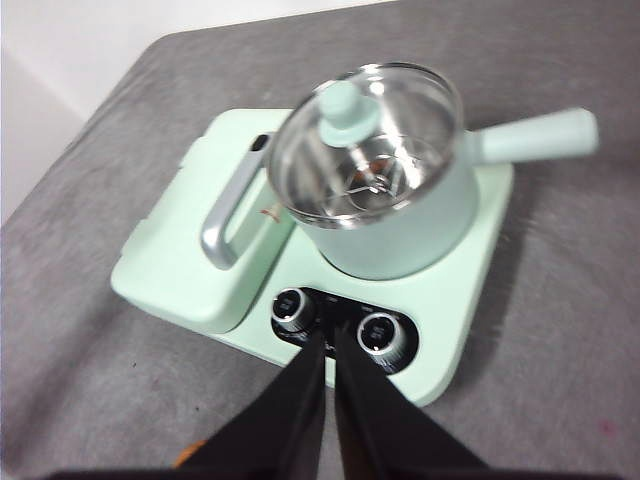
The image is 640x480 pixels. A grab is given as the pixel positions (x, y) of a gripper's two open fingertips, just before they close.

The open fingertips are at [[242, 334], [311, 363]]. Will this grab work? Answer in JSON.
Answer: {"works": false, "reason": "misses"}

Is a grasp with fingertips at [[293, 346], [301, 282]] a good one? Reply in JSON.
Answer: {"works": false, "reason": "blocked"}

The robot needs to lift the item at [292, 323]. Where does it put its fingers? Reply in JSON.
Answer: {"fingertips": [[284, 277], [313, 353]]}

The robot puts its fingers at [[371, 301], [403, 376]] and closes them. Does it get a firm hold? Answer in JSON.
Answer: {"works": false, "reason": "blocked"}

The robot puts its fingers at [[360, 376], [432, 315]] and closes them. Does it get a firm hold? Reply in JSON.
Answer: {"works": true}

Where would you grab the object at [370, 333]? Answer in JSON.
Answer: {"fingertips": [[354, 331], [419, 350]]}

